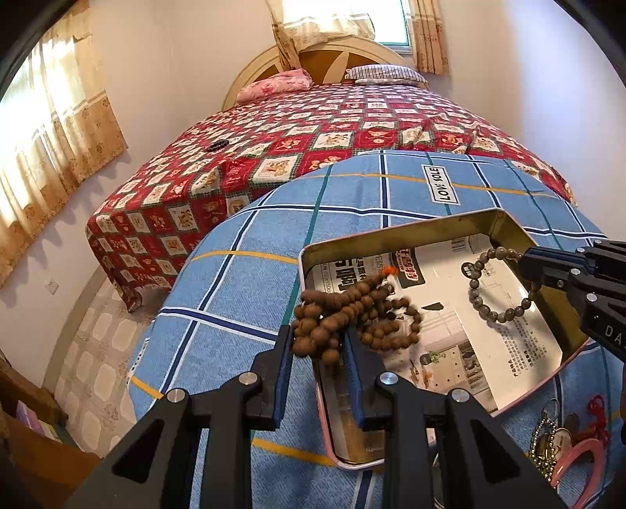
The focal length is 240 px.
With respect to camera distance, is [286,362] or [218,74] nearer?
[286,362]

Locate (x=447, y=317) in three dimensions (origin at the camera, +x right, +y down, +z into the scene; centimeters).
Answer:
(10.3, 3.7, 16.5)

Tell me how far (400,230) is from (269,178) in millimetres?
315

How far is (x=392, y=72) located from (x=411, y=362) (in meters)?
2.000

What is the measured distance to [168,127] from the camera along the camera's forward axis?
176.0 centimetres

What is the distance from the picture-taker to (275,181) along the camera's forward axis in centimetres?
42.0

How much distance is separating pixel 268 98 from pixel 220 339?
5.996 feet

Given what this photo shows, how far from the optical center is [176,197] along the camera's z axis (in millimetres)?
478

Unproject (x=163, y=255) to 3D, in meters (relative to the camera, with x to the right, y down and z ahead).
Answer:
(-0.483, -0.044, 0.656)

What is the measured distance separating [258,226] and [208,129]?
1164mm

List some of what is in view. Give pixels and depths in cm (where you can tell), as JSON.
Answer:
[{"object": "grey-brown bead bracelet", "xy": [497, 286]}, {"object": "gold metal tin", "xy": [395, 235], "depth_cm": 18.6}, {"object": "pink bangle", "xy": [572, 455]}, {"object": "red quilt", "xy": [333, 129], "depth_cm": 49.4}]

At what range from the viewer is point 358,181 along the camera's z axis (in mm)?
297

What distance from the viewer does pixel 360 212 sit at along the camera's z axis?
25.8 cm

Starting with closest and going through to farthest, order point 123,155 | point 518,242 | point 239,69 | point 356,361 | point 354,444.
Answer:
1. point 356,361
2. point 354,444
3. point 518,242
4. point 123,155
5. point 239,69

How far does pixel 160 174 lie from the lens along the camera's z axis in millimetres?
619

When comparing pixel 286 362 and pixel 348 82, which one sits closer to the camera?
pixel 286 362

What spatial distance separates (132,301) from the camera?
99.3 cm

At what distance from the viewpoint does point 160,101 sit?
1558 millimetres
